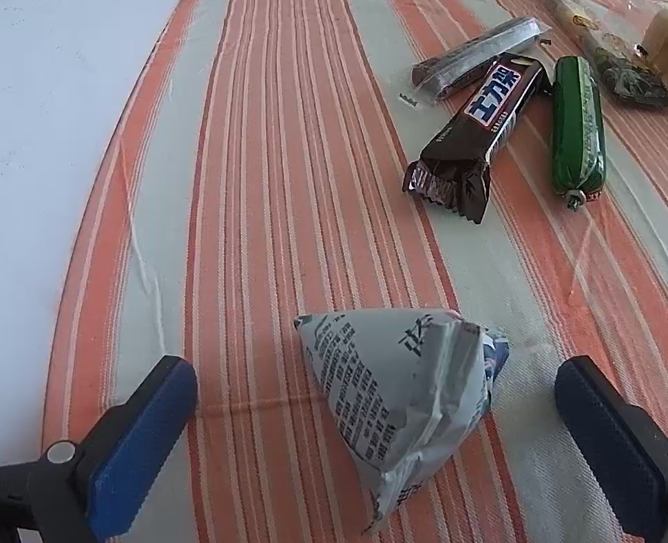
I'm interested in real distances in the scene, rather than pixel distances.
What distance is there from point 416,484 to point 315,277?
0.235ft

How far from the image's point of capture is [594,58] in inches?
7.23

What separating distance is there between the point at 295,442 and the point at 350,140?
116 mm

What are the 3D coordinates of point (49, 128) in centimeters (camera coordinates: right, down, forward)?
(-11.0, -5.1, 12.8)

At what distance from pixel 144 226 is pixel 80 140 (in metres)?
0.054

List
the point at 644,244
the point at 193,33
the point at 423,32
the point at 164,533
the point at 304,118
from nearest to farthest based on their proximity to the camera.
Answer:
the point at 164,533 → the point at 644,244 → the point at 304,118 → the point at 423,32 → the point at 193,33

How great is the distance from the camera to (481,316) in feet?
0.397

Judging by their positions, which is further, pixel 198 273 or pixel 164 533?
pixel 198 273

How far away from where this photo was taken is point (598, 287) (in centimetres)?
12.1

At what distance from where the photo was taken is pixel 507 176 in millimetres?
149

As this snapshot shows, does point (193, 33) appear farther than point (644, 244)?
Yes

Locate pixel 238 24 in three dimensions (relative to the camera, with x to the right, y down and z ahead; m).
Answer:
(-0.065, -0.157, 0.235)

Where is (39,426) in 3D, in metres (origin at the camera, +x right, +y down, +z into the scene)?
(-0.097, 0.052, 0.108)

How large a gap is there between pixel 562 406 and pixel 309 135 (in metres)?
0.137

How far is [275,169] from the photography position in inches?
6.26

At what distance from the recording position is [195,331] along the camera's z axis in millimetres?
126

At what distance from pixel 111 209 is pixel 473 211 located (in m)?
0.140

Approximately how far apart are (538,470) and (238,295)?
102 millimetres

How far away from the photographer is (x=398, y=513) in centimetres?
9.4

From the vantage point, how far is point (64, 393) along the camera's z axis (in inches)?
4.57

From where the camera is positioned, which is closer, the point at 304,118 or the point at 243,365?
the point at 243,365

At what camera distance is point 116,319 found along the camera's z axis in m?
0.130

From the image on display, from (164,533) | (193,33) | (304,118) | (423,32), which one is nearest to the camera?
(164,533)
